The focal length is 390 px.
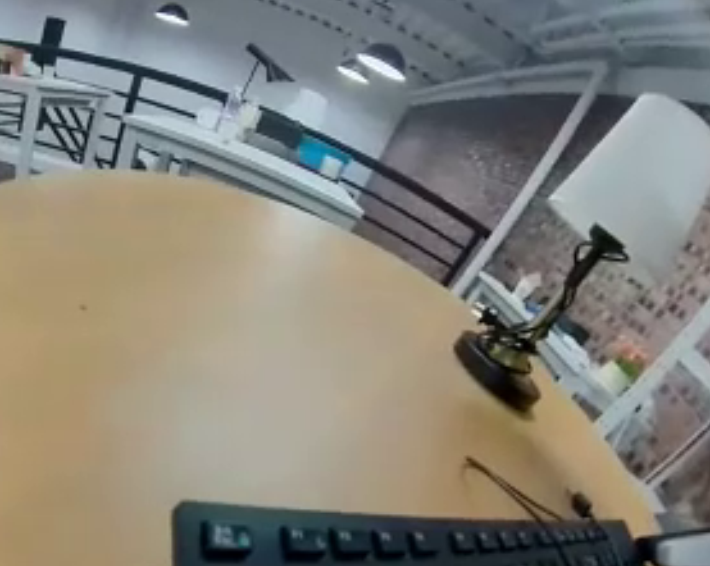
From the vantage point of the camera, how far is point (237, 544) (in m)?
0.089

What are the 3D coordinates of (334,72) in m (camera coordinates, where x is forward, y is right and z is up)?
(5.739, -0.156, 3.011)

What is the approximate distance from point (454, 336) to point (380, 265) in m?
0.216

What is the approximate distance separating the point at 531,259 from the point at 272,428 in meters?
2.993

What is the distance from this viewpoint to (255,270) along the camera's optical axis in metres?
0.387

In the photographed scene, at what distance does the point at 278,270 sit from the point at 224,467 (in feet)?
0.961

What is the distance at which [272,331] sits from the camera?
28.5 cm

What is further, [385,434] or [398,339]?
[398,339]

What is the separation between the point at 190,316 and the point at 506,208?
3.508 meters

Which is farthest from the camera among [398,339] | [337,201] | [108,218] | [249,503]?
[337,201]

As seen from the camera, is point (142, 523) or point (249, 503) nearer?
point (142, 523)

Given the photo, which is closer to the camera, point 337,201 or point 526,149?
point 337,201

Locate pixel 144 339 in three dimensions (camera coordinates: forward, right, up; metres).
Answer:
(0.195, -0.116, -0.026)

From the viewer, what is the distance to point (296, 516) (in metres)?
0.112

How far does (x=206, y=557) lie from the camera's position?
8.2cm

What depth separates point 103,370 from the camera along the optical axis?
0.156 m

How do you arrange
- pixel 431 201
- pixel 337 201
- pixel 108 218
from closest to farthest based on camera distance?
1. pixel 108 218
2. pixel 337 201
3. pixel 431 201

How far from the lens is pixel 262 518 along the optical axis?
10.4 cm

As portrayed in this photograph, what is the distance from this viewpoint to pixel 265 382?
0.220 metres

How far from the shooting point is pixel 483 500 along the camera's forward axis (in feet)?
0.802

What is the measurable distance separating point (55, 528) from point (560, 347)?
1.585 m

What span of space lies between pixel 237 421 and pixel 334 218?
120.3 centimetres

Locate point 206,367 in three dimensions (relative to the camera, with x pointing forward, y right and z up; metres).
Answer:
(0.203, -0.082, -0.045)
